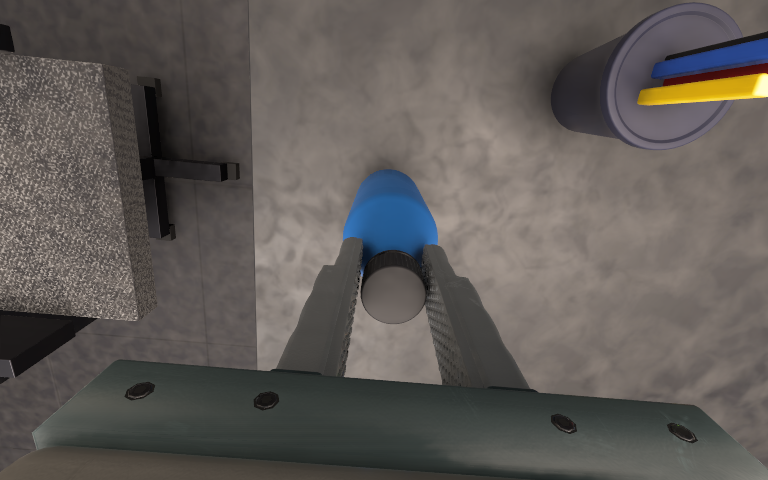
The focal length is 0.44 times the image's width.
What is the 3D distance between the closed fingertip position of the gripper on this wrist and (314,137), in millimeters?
202

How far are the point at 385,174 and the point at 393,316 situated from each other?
0.182 meters

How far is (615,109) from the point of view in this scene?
24.3 centimetres

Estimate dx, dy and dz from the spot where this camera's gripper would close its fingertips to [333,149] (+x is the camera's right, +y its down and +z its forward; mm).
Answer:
(-57, -105, 151)

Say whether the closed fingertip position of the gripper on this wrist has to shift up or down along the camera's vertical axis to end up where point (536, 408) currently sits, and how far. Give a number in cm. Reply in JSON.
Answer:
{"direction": "down", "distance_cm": 2.3}

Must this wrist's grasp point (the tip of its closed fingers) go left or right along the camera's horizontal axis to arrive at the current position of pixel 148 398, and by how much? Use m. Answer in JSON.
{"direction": "left", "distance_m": 0.049}

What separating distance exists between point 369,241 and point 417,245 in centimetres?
2.8

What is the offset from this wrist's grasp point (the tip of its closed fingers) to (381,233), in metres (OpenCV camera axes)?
(-0.006, -0.016, -0.004)

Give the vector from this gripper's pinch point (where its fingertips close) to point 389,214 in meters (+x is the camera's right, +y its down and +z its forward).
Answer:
(-0.001, -0.028, 0.009)

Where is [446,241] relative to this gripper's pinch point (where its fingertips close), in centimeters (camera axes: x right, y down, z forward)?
(6.5, -1.0, 18.2)

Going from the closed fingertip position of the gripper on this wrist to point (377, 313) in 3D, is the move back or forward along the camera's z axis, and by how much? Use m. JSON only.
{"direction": "back", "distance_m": 0.038}

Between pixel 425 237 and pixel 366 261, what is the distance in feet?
0.140

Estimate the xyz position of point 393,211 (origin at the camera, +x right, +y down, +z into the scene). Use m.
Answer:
(0.006, -0.018, 0.219)

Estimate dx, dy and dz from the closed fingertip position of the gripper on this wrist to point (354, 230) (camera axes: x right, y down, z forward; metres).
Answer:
(-0.024, -0.018, 0.017)

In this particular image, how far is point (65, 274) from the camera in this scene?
654 mm

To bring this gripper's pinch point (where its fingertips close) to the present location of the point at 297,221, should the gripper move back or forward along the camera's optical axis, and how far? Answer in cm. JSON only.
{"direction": "forward", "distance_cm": 17.5}

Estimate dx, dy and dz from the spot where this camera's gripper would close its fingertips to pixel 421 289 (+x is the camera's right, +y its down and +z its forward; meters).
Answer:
(0.013, 0.012, -0.042)

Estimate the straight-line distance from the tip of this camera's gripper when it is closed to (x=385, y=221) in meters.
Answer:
0.024

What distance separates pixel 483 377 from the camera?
0.314 feet

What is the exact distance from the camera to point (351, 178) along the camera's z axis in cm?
36.8
